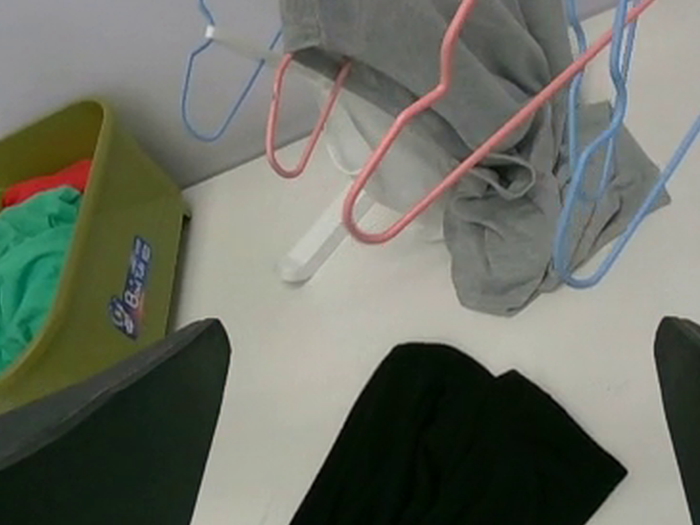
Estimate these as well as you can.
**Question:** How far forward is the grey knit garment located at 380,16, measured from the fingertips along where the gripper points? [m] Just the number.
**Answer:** 0.340

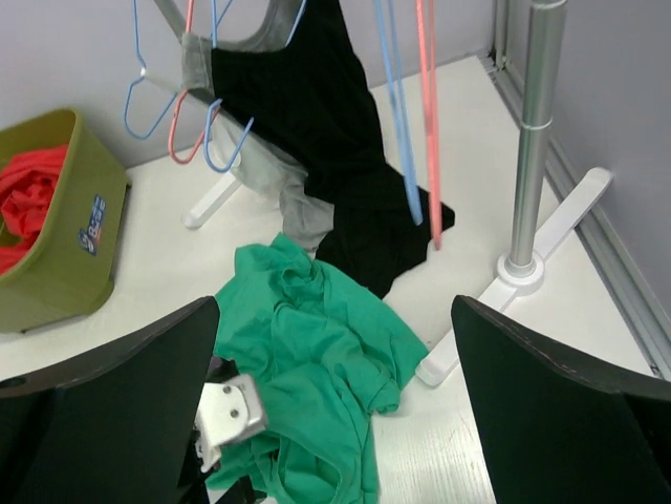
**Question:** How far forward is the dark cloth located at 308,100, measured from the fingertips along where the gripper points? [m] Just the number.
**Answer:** 0.360

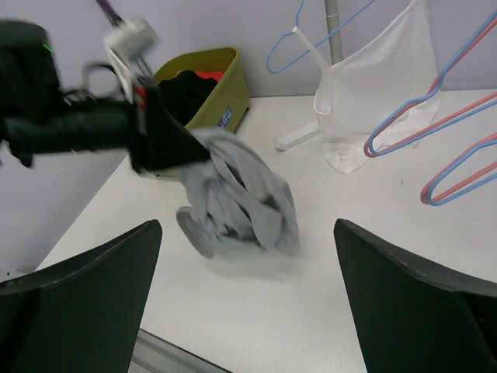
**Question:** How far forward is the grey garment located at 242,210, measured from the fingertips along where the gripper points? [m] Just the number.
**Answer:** 0.169

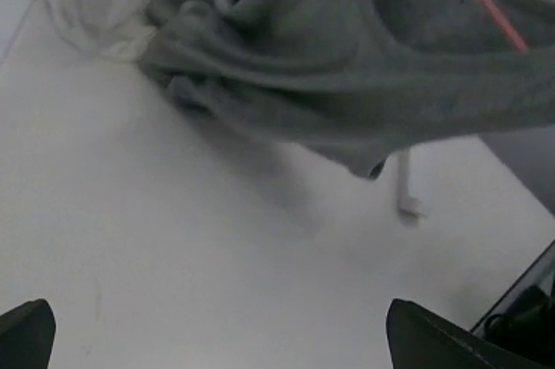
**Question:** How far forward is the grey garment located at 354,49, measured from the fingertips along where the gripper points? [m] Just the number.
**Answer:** 0.346

